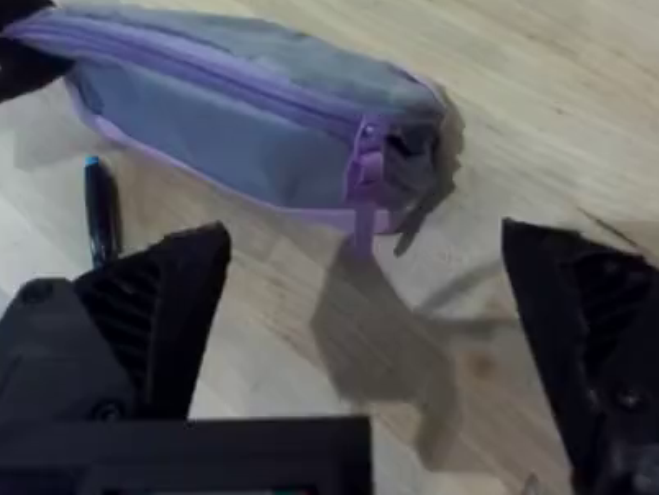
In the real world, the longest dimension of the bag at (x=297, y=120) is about 0.19 metres.
